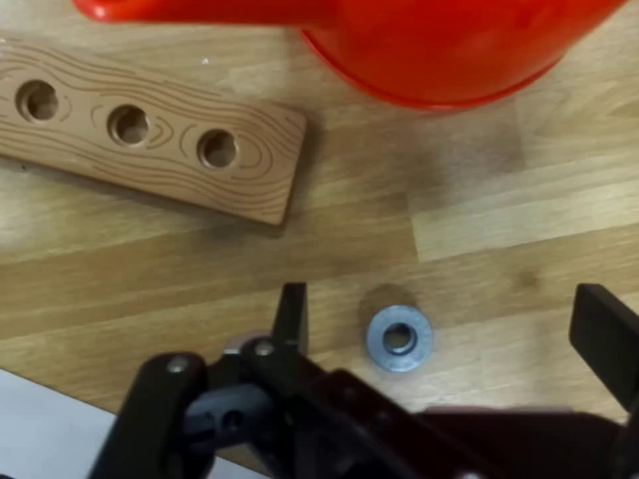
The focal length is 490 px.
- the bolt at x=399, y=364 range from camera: 16.9 cm
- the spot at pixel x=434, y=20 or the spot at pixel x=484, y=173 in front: the spot at pixel x=434, y=20
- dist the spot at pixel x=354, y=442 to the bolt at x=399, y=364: 9.1 cm
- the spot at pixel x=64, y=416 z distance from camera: 17.2 cm
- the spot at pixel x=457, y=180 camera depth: 17.2 cm
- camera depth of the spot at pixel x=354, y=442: 8.1 cm
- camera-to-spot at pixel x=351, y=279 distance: 17.5 cm
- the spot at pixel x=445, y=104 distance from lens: 15.4 cm
